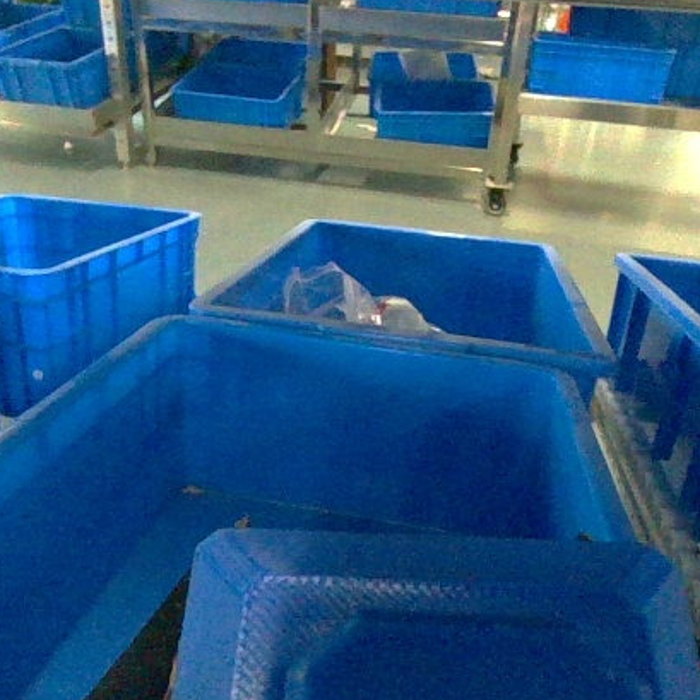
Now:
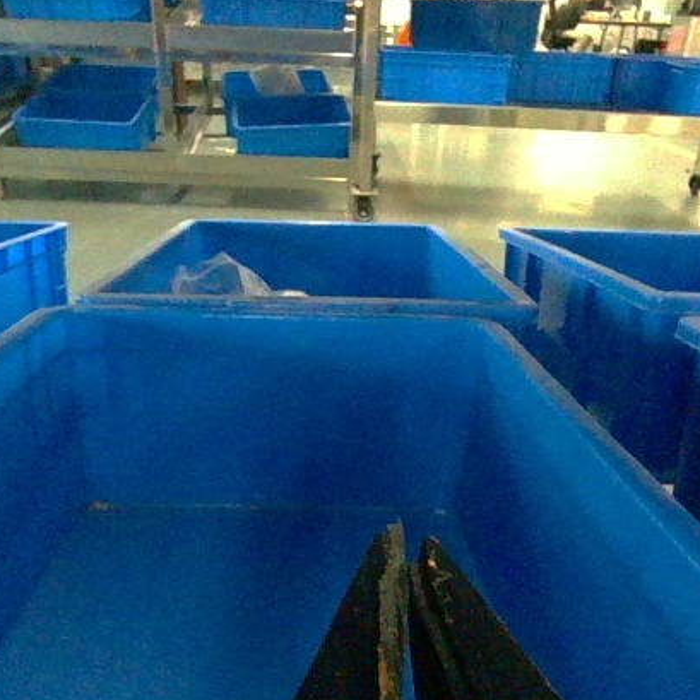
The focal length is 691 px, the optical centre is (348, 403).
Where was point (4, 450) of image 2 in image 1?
[113, 444]
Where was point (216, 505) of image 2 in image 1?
[292, 505]
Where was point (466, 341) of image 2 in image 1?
[538, 389]
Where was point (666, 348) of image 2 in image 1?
out of view
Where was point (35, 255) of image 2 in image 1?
[168, 245]
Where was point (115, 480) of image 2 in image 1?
[207, 470]
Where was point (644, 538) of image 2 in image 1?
hidden
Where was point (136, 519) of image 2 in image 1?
[220, 508]
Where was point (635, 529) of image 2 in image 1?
hidden
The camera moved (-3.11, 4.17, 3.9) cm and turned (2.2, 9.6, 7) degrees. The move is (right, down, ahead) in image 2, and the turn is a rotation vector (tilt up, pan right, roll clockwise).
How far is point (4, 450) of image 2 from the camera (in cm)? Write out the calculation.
Same point in image 1: (113, 444)
Lens distortion: small
Corrected for the turn = (113, 444) rotated by (-2.2, -9.6, -7) degrees = (-17, 513)
Shift in y = 513 - 450 = 63 px
Pixels from centre = 513 - 403 = 110 px
Depth = (focal length × move down - pixels from centre × move ahead) / shift = (691 × 4.17 - 110 × 3.9) / 63 = (2881.47 - 429) / 63 = 2452.47 / 63 = 38.9 cm
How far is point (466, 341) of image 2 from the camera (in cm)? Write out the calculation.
Same point in image 1: (538, 389)
Lens distortion: small
Corrected for the turn = (538, 389) rotated by (-2.2, -9.6, -7) degrees = (417, 400)
Shift in y = 400 - 341 = 59 px
Pixels from centre = 400 - 403 = -3 px
Depth = (focal length × move down - pixels from centre × move ahead) / shift = (691 × 4.17 - (-3) × 3.9) / 59 = (2881.47 - (-11.7)) / 59 = 2893.17 / 59 = 49.0 cm
